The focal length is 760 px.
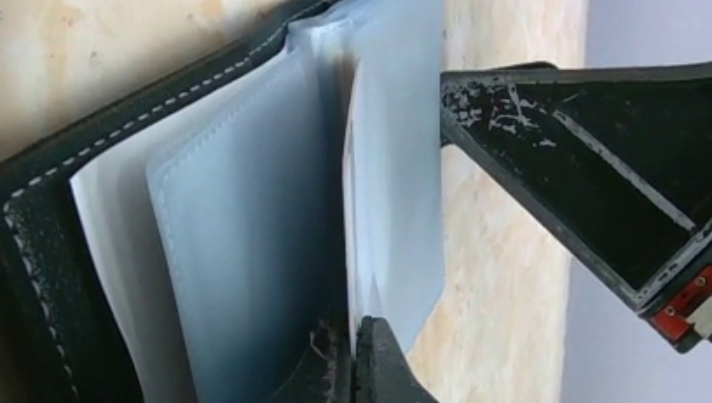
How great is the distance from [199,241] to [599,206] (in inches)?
4.71

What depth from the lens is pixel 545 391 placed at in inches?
20.60

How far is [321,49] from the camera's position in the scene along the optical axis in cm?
14.8

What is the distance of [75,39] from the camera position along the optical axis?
0.10 meters

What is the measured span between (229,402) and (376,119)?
0.243 feet

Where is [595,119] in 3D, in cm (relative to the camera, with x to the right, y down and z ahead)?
(6.2, -2.1, 19.6)

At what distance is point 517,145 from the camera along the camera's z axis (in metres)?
0.20

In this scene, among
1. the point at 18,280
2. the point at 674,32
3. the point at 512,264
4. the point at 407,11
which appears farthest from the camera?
the point at 674,32

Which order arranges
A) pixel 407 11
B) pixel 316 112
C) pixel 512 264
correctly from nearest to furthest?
pixel 316 112, pixel 407 11, pixel 512 264

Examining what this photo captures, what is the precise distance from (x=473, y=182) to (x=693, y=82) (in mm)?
120

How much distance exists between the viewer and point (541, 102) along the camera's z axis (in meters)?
0.20

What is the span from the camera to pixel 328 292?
154 millimetres

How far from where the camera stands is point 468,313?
0.30 meters

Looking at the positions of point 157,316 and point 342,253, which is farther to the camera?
point 342,253

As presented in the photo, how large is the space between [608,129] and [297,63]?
9.4 centimetres

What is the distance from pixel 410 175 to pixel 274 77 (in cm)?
6.5

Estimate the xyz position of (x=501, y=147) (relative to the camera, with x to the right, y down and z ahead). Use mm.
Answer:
(39, -14, 205)

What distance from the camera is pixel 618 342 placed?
2.112 ft

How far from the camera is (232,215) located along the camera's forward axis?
0.396ft

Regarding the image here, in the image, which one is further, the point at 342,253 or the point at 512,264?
the point at 512,264

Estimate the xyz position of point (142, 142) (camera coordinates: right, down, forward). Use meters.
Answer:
(-0.029, -0.008, 0.102)

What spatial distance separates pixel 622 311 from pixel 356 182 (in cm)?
55.1

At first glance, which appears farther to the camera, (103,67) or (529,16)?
(529,16)
